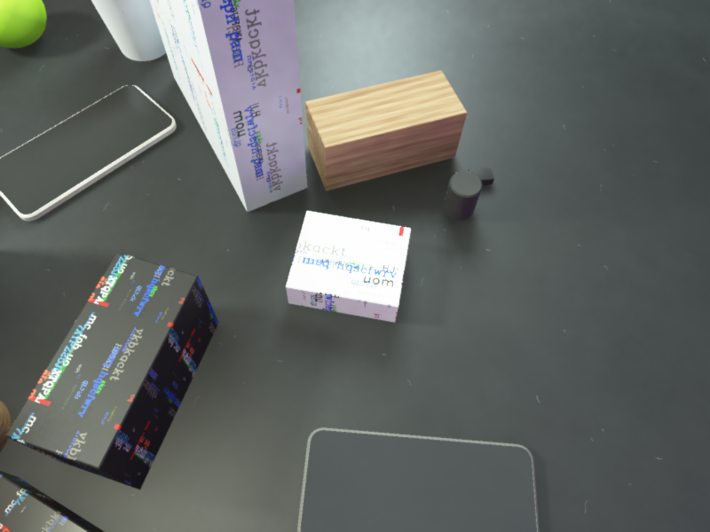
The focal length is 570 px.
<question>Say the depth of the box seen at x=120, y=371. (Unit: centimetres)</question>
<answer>33.8</answer>
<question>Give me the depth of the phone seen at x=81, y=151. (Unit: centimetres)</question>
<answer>50.8</answer>
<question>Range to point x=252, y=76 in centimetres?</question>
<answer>37.4</answer>
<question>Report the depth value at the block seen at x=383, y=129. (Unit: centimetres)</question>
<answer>46.6</answer>
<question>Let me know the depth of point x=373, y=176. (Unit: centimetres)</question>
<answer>50.8</answer>
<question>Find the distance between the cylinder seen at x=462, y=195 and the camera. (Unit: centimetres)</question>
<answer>46.2</answer>
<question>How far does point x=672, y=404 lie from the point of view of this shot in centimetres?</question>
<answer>41.6</answer>
